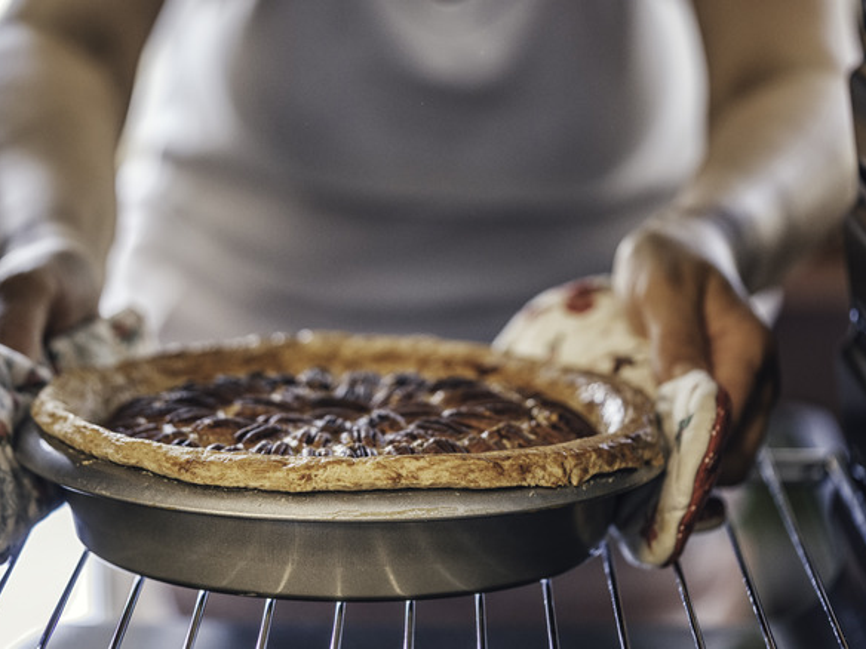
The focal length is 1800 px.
Input: Estimate how far from the lens the pecan pie is. (Unit: inches)
Output: Looks like 31 inches.
Input: From the camera's point of view, is the oven mitt at pixel <678, 403> or the spot at <235, 54> farther away?
Output: Farther: the spot at <235, 54>
Input: How much further from the camera does the spot at <469, 218> appear to be than the spot at <374, 497> in inches?
Output: 17 inches farther.
Input: Estimate depth: the metal pie pan. (Unit: inches)
Output: 26 inches.
